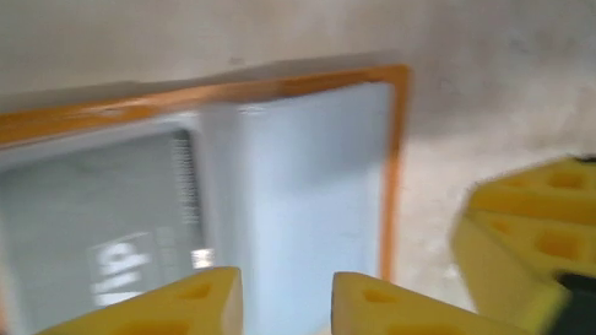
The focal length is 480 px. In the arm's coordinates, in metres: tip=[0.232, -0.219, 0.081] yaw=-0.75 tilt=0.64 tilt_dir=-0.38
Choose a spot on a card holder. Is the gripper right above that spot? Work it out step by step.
Card holder: at (304, 174)
Spot straight below the gripper: (171, 194)
Gap right in the picture ≈ 0.047 m
Gap up in the picture ≈ -0.003 m
Picture right, in the arm's axes = (cos(yaw), sin(yaw)) = (cos(-0.75), sin(-0.75)) = (0.732, -0.682)
Picture up, in the arm's axes = (-sin(yaw), cos(yaw)) = (0.682, 0.732)
Move = gap right · picture right + gap up · picture up = 0.047 · (0.732, -0.682) + (-0.003) · (0.682, 0.732) = (0.032, -0.034) m
Goal = tip + move = (0.232, -0.219) + (0.032, -0.034) = (0.264, -0.253) m
Length of the move = √(0.032² + (-0.034)²) = 0.047 m
Lined up (within 0.02 m)? 0.047 ≥ 0.02, so no
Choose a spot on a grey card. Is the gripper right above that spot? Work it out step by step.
Grey card: at (85, 225)
Spot straight below the gripper: (171, 194)
Gap right in the picture ≈ -0.024 m
Gap up in the picture ≈ -0.003 m
Picture right, in the arm's axes = (cos(yaw), sin(yaw)) = (cos(-0.75), sin(-0.75)) = (0.732, -0.682)
Picture up, in the arm's axes = (-sin(yaw), cos(yaw)) = (0.682, 0.732)
Move = gap right · picture right + gap up · picture up = -0.024 · (0.732, -0.682) + (-0.003) · (0.682, 0.732) = (-0.020, 0.014) m
Goal = tip + move = (0.232, -0.219) + (-0.020, 0.014) = (0.212, -0.205) m
Length of the move = √((-0.020)² + 0.014²) = 0.024 m
Lined up (within 0.02 m)? 0.024 ≥ 0.02, so no
